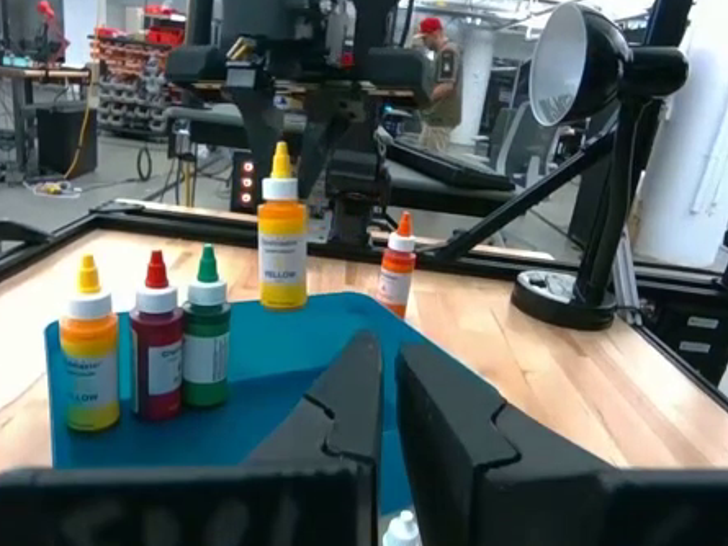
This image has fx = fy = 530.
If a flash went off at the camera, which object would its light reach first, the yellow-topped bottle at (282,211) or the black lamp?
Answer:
the yellow-topped bottle
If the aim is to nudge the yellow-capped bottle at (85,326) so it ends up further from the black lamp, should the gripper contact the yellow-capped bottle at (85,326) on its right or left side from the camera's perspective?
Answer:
right
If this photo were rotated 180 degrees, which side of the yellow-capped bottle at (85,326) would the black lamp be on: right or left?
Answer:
left
